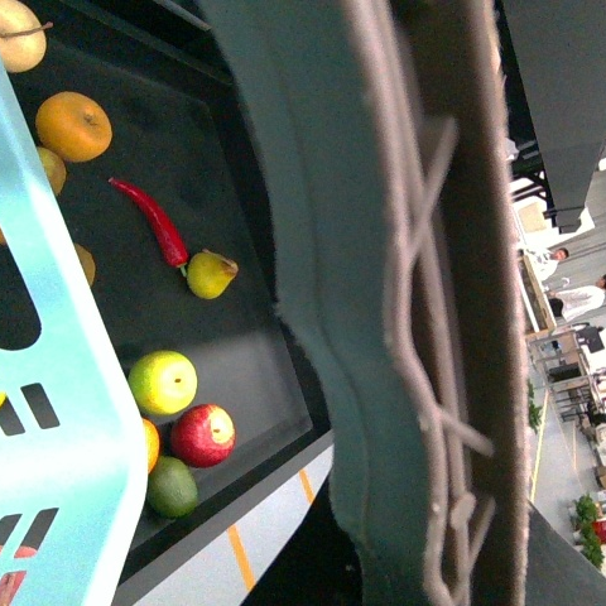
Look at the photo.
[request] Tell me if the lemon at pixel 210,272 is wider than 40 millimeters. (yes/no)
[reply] Yes.
